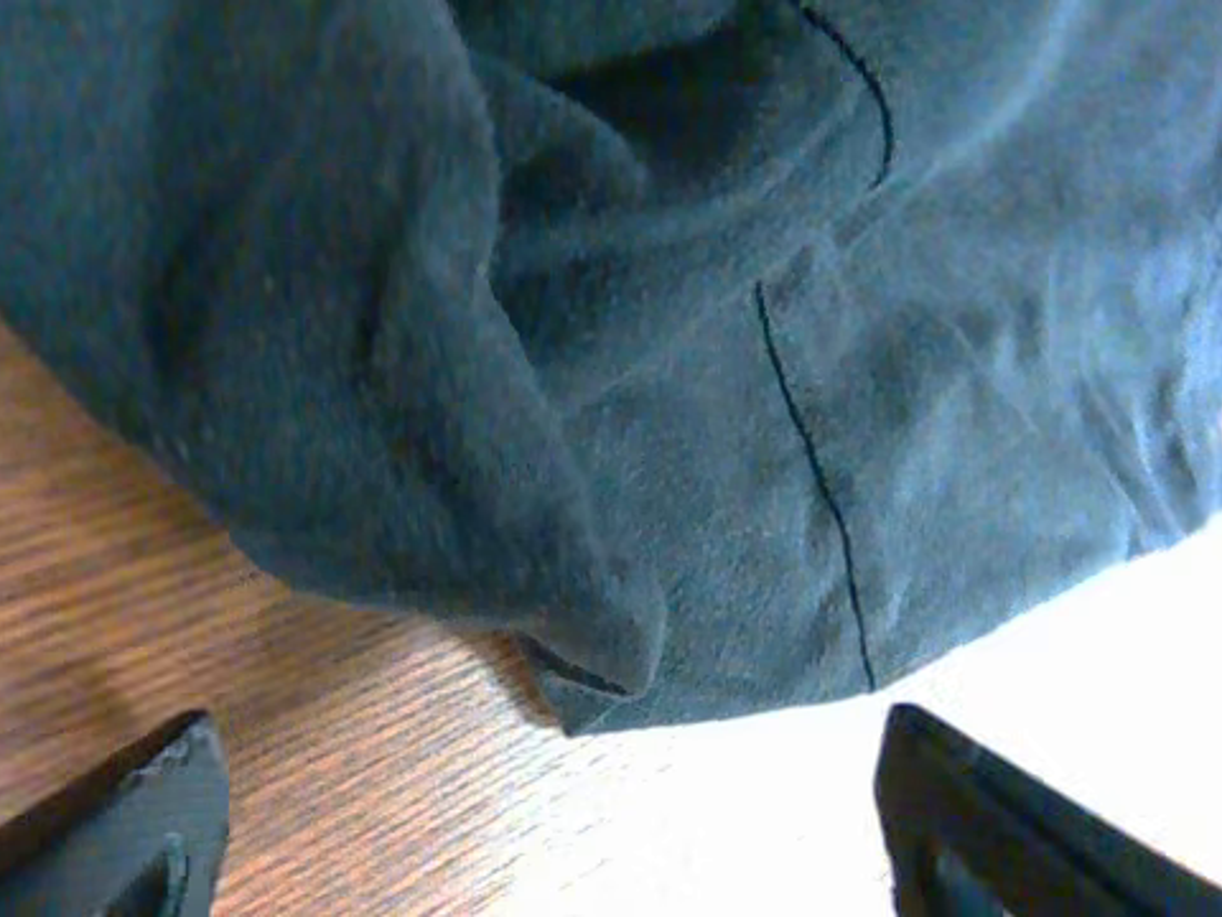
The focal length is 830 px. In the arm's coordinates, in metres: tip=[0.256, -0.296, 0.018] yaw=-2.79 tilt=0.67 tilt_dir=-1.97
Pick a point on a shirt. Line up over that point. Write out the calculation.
Shirt: pixel (619, 668)
Spot straight below the gripper: (450, 689)
Offset right in the picture ≈ 0.012 m
Offset up in the picture ≈ 0.007 m
Picture right, in the arm's axes = (cos(yaw), sin(yaw)) = (cos(-2.79), sin(-2.79)) = (-0.939, -0.344)
Picture up, in the arm's axes = (-sin(yaw), cos(yaw)) = (0.344, -0.939)
Move = offset right × picture right + offset up × picture up = 0.012 × (-0.939, -0.344) + 0.007 × (0.344, -0.939) = (-0.009, -0.011) m
New position = tip + move = (0.256, -0.296) + (-0.009, -0.011) = (0.247, -0.307) m
Distance to move = √((-0.009)² + (-0.011)²) = 0.014 m
Lined up before moving (within 0.02 m)? 0.014 < 0.02, so yes
